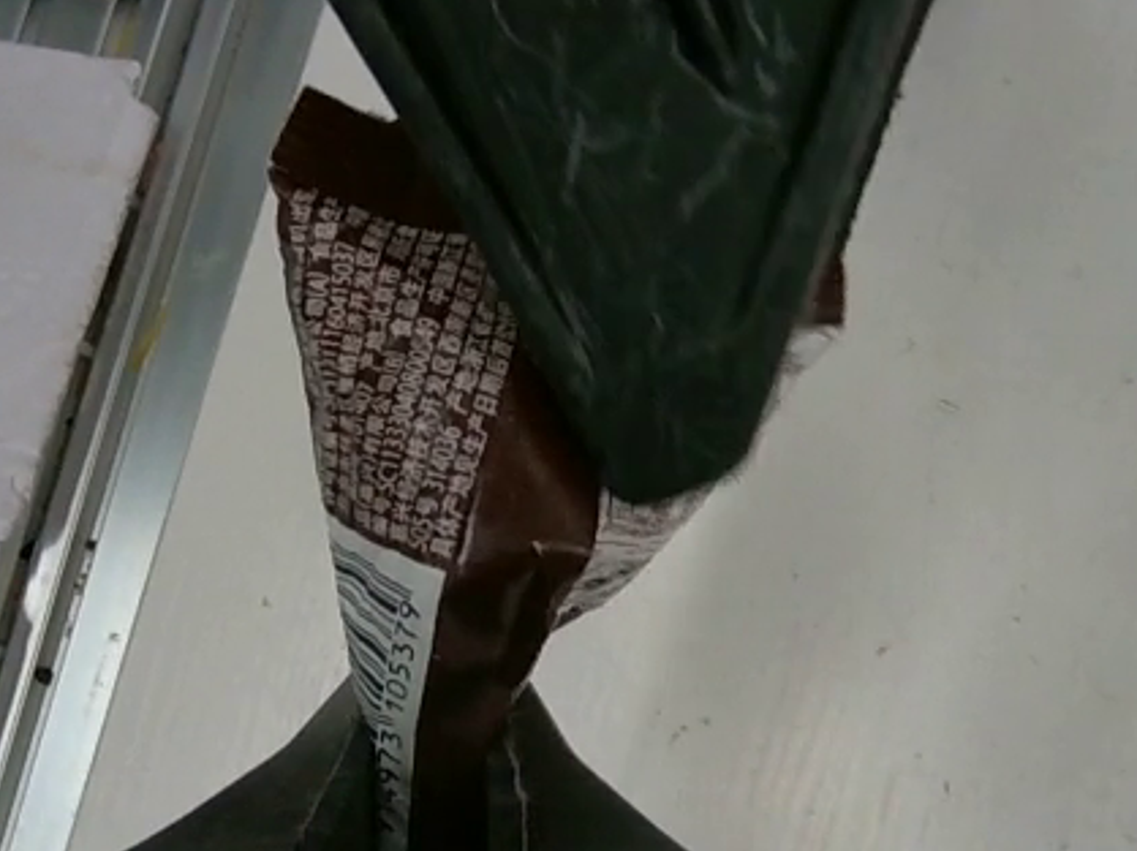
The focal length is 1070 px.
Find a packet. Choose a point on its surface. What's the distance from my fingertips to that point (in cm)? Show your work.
Where the fingertips would meet: at (442, 687), depth ~ 14.9 cm
Packet: at (477, 531), depth ~ 9.7 cm
Ahead = object depth - fingertip depth = 9.7 - 14.9 = -5.2 cm
Right of the fingertips ~ 0.5 cm
Down from the fingertips ~ -2.0 cm
Distance = sqrt(ahead**2 + right**2 + down**2) = sqrt((-5.2)**2 + 0.5**2 + (-2.0)**2) = 5.6 cm
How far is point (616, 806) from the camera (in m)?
0.09
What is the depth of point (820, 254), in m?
0.08
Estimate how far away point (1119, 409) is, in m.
0.27
